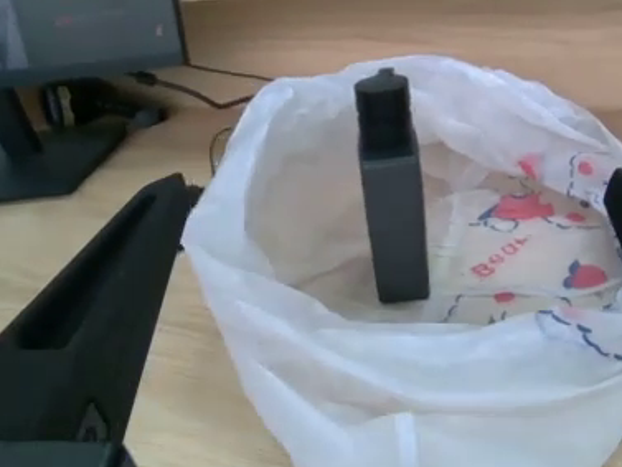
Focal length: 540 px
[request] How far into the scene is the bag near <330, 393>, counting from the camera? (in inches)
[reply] 10 inches
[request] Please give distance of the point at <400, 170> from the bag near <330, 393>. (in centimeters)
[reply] 12 centimeters
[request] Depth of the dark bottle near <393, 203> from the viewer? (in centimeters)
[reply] 31 centimeters
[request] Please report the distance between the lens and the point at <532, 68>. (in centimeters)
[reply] 55 centimeters
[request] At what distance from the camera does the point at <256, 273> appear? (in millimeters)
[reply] 285 millimeters
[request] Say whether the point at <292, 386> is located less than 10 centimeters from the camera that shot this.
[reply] no
